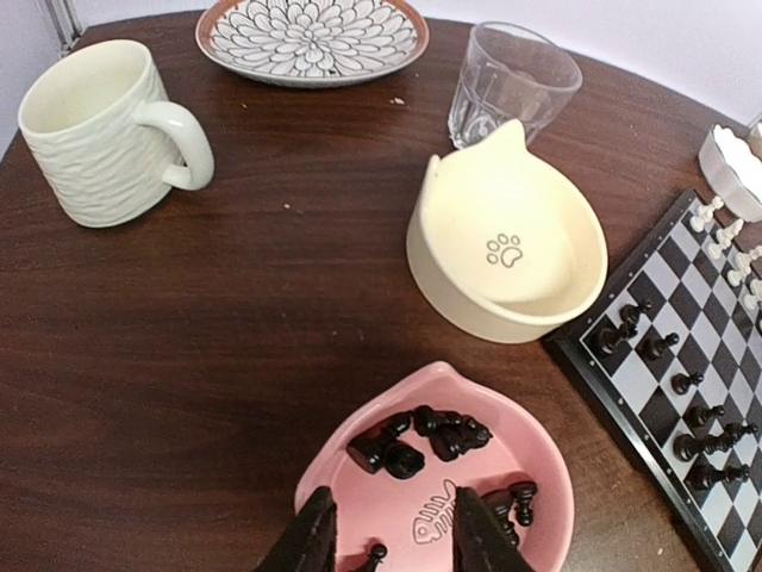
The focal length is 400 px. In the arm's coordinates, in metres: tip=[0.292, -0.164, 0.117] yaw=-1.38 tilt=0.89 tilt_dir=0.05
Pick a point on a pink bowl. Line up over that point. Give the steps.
Pink bowl: at (406, 515)
Where the gripper would land: (360, 492)
Gap right in the picture ≈ 0.024 m
Gap up in the picture ≈ -0.012 m
Picture right, in the arm's axes = (cos(yaw), sin(yaw)) = (cos(-1.38), sin(-1.38)) = (0.190, -0.982)
Picture up, in the arm's axes = (-sin(yaw), cos(yaw)) = (0.982, 0.190)
Move = gap right · picture right + gap up · picture up = 0.024 · (0.190, -0.982) + (-0.012) · (0.982, 0.190) = (-0.007, -0.026) m
New position = tip + move = (0.292, -0.164) + (-0.007, -0.026) = (0.285, -0.190) m
Distance to move = √((-0.007)² + (-0.026)²) = 0.027 m
Lined up before moving (within 0.02 m)? 0.027 ≥ 0.02, so no
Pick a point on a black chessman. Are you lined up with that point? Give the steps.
Black chessman: at (525, 489)
Where the gripper would land: (360, 492)
Gap right in the picture ≈ 0.083 m
Gap up in the picture ≈ -0.001 m
Picture right, in the arm's axes = (cos(yaw), sin(yaw)) = (cos(-1.38), sin(-1.38)) = (0.190, -0.982)
Picture up, in the arm's axes = (-sin(yaw), cos(yaw)) = (0.982, 0.190)
Move = gap right · picture right + gap up · picture up = 0.083 · (0.190, -0.982) + (-0.001) · (0.982, 0.190) = (0.015, -0.082) m
New position = tip + move = (0.292, -0.164) + (0.015, -0.082) = (0.307, -0.246) m
Distance to move = √(0.015² + (-0.082)²) = 0.083 m
Lined up (within 0.02 m)? 0.083 ≥ 0.02, so no
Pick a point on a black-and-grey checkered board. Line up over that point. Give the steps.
Black-and-grey checkered board: at (670, 271)
Where the gripper would land: (360, 492)
Gap right in the picture ≈ 0.242 m
Gap up in the picture ≈ 0.148 m
Picture right, in the arm's axes = (cos(yaw), sin(yaw)) = (cos(-1.38), sin(-1.38)) = (0.190, -0.982)
Picture up, in the arm's axes = (-sin(yaw), cos(yaw)) = (0.982, 0.190)
Move = gap right · picture right + gap up · picture up = 0.242 · (0.190, -0.982) + 0.148 · (0.982, 0.190) = (0.191, -0.210) m
New position = tip + move = (0.292, -0.164) + (0.191, -0.210) = (0.483, -0.374) m
Distance to move = √(0.191² + (-0.210)²) = 0.284 m
Lined up before moving (within 0.02 m)? 0.284 ≥ 0.02, so no
